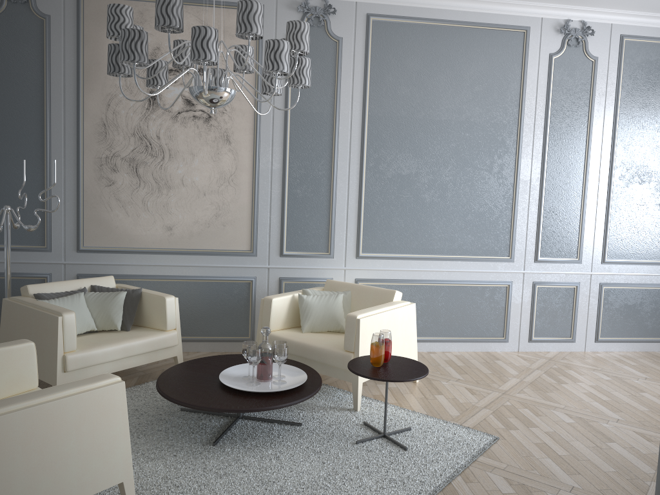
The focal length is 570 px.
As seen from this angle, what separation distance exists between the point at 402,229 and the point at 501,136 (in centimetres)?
107

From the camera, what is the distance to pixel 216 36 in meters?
2.39

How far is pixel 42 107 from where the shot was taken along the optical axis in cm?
402

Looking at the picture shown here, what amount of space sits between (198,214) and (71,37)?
1.50 metres

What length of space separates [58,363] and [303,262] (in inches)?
74.0

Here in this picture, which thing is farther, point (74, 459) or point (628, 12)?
point (628, 12)

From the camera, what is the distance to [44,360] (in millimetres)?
3132

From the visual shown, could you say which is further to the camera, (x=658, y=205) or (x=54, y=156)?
(x=658, y=205)

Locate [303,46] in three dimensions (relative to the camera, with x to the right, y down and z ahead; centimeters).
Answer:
(-12, -90, 270)

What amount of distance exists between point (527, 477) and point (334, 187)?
243cm

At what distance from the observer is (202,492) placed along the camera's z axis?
236cm

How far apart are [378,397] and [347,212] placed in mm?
1470

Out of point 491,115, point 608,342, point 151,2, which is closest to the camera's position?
point 151,2

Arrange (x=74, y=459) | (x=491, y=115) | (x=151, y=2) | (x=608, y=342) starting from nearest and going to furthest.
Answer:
1. (x=74, y=459)
2. (x=151, y=2)
3. (x=491, y=115)
4. (x=608, y=342)

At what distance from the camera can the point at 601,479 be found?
262cm

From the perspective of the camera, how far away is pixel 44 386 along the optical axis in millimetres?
3506

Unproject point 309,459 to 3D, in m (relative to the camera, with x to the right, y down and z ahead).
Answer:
(-0.10, 1.04, 2.68)

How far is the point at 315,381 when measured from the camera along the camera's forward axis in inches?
122

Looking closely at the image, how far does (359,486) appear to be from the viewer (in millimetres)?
2459

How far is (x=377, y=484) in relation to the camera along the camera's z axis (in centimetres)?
249

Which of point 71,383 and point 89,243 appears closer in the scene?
point 71,383

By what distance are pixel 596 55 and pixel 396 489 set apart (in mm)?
3752

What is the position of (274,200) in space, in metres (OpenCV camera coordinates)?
(-0.42, -0.28, 4.30)
